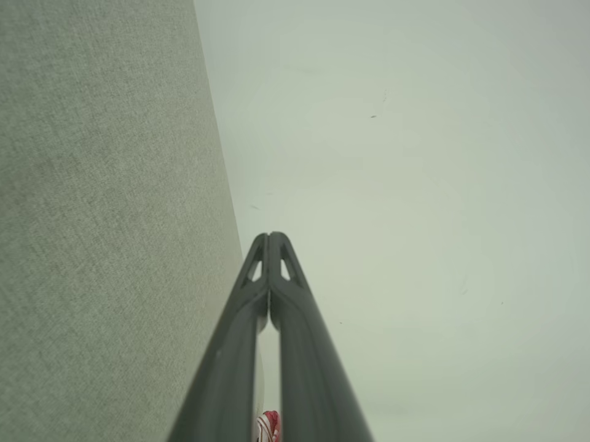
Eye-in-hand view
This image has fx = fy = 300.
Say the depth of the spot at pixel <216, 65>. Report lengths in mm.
About 506 millimeters.

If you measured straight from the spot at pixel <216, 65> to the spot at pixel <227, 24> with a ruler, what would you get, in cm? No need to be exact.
About 6 centimeters.

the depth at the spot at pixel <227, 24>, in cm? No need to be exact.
About 49 centimeters.

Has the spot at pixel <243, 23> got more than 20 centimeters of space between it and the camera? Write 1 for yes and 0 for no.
1

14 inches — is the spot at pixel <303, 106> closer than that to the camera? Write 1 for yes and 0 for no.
0

